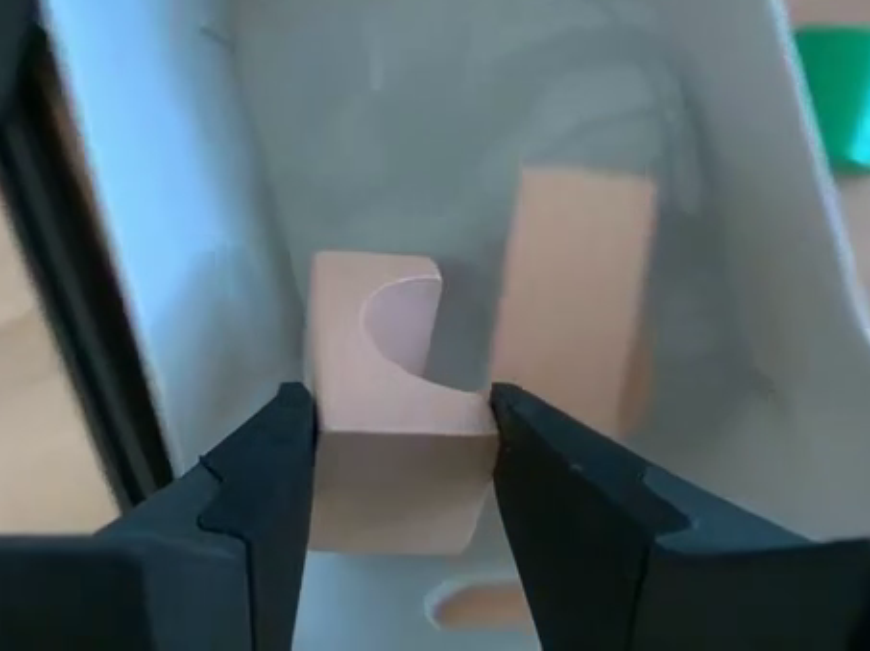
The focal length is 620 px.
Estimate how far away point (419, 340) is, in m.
0.156
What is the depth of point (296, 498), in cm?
8.4
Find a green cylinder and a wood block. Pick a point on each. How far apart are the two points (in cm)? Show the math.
Green cylinder: at (857, 56), depth ≈ 14.6 cm
Wood block: at (408, 431), depth ≈ 10.2 cm
Difference across the image ≈ 13.7 cm
Depth difference = 14.6 - 10.2 = 4.4 cm
Distance = √(difference across the image² + depth difference²) = √(13.7² + 4.4²) = 14.4 cm
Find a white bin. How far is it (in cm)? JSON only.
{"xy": [323, 96], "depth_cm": 19.9}
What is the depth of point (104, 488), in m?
0.231
